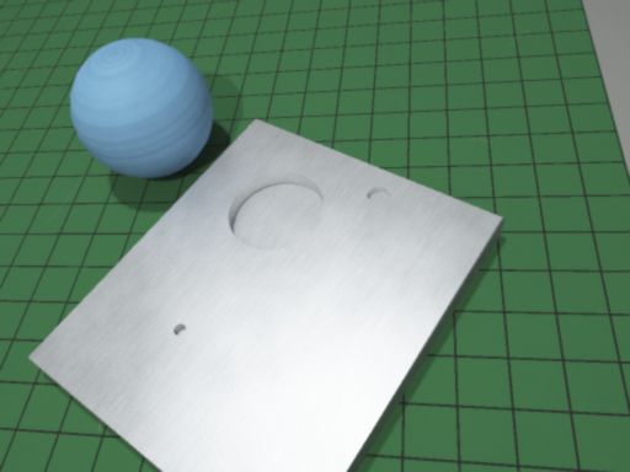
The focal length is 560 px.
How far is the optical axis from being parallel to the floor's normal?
36 deg.

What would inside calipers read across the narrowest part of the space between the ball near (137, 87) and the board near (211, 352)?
0.4 in.

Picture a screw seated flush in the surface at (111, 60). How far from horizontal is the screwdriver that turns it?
83 deg.

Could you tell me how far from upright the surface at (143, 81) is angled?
54 deg.

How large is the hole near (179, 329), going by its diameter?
0.2 in.

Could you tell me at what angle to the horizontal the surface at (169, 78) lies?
49 deg.

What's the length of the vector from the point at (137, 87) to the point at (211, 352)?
4.9 in.

